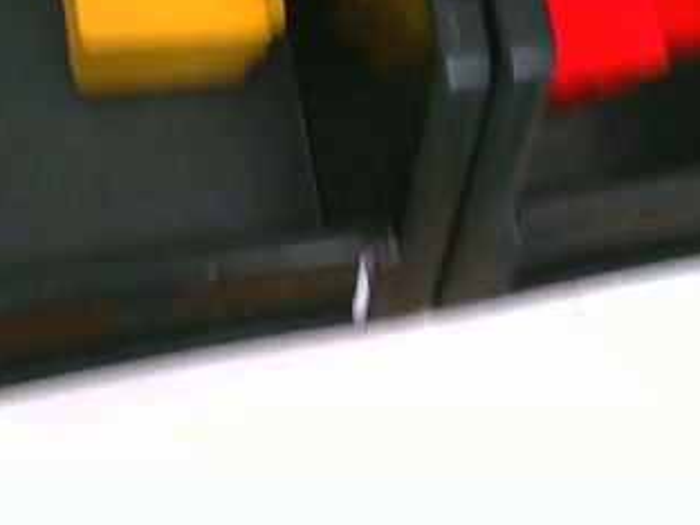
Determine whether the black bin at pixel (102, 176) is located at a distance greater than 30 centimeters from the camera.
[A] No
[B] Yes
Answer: A
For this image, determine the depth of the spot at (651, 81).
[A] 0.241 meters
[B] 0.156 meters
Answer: A
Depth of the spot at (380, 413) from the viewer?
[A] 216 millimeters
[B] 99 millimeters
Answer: A
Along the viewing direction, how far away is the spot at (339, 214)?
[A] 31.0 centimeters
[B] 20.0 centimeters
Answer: B
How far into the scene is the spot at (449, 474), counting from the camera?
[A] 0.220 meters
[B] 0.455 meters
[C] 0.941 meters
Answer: A
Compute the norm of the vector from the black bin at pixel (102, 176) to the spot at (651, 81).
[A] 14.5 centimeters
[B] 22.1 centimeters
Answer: A
